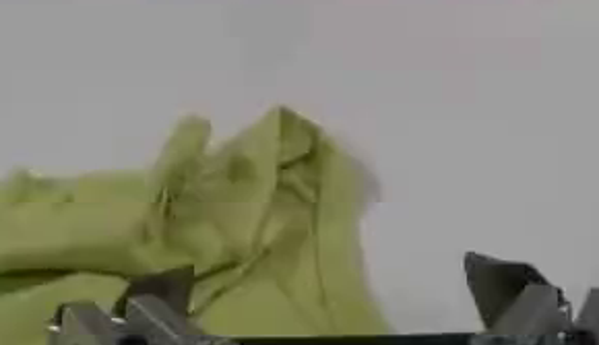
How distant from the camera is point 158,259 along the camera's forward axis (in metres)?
0.333

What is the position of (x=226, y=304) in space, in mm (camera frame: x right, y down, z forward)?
(-33, 59, 313)

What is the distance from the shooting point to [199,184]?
0.380 m

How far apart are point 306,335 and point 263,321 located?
20 millimetres

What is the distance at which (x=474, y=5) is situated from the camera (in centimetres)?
59.3

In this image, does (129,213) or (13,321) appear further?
(129,213)

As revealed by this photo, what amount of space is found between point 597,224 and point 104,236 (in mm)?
252

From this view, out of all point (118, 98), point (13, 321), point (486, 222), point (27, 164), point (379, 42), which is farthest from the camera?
point (379, 42)

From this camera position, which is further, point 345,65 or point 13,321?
point 345,65

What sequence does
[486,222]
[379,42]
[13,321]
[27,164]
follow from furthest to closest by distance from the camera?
[379,42]
[27,164]
[486,222]
[13,321]

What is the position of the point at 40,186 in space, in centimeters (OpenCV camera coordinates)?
(-14.3, 0.8, 38.1)

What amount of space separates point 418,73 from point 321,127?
3.97 inches

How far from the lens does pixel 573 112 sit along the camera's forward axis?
17.35 inches

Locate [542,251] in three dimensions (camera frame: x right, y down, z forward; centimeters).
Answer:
(12.0, 3.8, 33.6)

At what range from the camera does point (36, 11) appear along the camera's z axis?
23.37 inches

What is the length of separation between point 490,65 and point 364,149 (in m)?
0.150

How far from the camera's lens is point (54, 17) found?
58.4 centimetres

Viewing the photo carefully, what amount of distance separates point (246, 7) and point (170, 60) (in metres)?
0.117

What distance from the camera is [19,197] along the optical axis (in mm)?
375

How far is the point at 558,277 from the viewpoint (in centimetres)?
31.9

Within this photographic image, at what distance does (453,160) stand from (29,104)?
0.924 ft

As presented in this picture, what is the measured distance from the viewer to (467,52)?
0.515 meters
